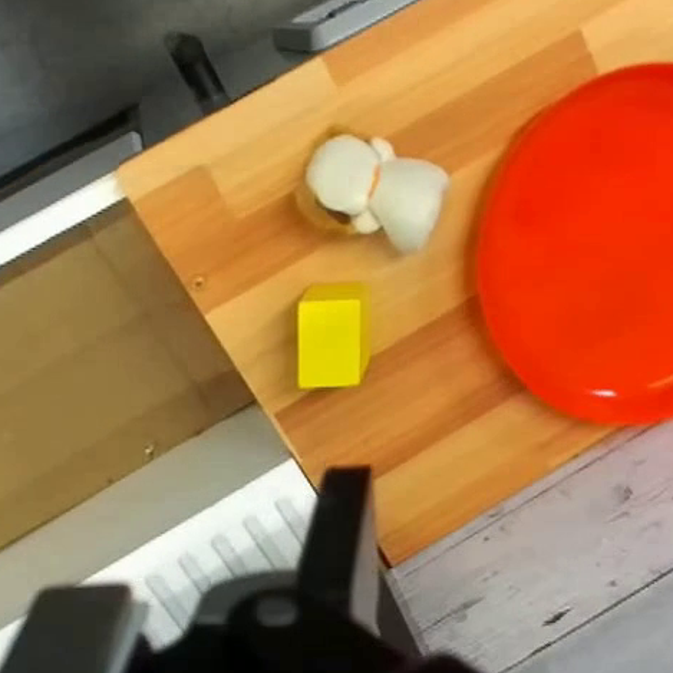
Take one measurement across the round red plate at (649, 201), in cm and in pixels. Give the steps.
Physical size ≈ 17.7 cm
Opposite edges: (643, 65), (643, 421)
Apparent size = 421 − 65 = 356 px
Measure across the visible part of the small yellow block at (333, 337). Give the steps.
Physical size ≈ 4.5 cm
Opposite edges: (332, 285), (334, 386)
Apparent size = √((334 − 332)² + (386 − 285)²) = 101 px
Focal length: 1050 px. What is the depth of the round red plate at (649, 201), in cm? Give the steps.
Depth = focal length × physical size / apparent size = 1050 × 17.7 / 356 = 52.2 cm
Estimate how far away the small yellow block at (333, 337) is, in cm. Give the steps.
Depth = focal length × physical size / apparent size = 1050 × 4.5 / 101 = 46.8 cm
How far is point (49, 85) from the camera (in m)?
0.942
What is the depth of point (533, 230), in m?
0.507
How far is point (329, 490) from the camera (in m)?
0.143
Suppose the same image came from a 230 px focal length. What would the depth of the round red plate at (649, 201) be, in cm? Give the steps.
Depth = focal length × physical size / apparent size = 230 × 17.7 / 356 = 11.4 cm
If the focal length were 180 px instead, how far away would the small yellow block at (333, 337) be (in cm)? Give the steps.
Depth = focal length × physical size / apparent size = 180 × 4.5 / 101 = 8.0 cm
